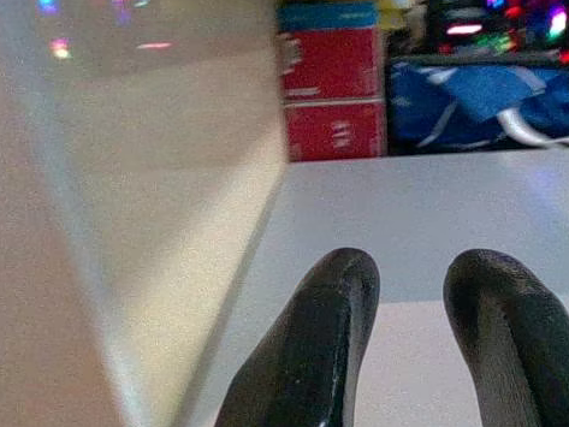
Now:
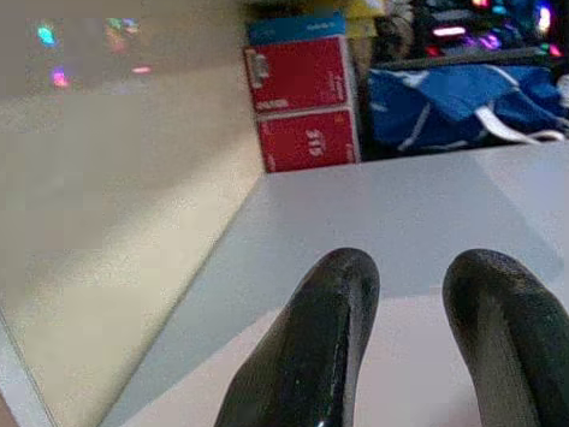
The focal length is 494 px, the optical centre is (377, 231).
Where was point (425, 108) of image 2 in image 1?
[449, 106]
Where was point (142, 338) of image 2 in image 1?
[209, 330]
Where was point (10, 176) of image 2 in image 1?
[122, 159]
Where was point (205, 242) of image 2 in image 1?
[248, 231]
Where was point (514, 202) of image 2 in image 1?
[555, 208]
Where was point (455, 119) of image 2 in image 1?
[479, 119]
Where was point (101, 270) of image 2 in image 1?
[182, 259]
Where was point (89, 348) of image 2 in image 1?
[174, 340]
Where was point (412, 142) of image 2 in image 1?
[433, 139]
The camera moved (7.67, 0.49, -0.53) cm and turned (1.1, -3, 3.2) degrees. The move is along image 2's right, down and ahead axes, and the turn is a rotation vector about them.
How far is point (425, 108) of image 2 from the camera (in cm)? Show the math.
In image 1: (449, 106)
Lens distortion: small
With the camera's turn undone = (449, 106) rotated by (-1.1, 3, -3.2) degrees = (468, 110)
Disparity in x = 468 - 425 = 43 px
Pixels from centre = 468 - 377 = 91 px
Depth = (focal length · move right - pixels from centre · move ahead) / disparity = (494 · 7.67 - 91 · (-0.53)) / 43 = (3788.98 - (-48.23)) / 43 = 3837.21 / 43 = 89.2 cm
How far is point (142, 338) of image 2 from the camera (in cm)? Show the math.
In image 1: (209, 330)
Lens distortion: small
With the camera's turn undone = (209, 330) rotated by (-1.1, 3, -3.2) degrees = (243, 347)
Disparity in x = 243 - 142 = 101 px
Pixels from centre = 243 - 377 = -134 px
Depth = (focal length · move right - pixels from centre · move ahead) / disparity = (494 · 7.67 - (-134) · (-0.53)) / 101 = (3788.98 - 71.02) / 101 = 3717.96 / 101 = 36.8 cm
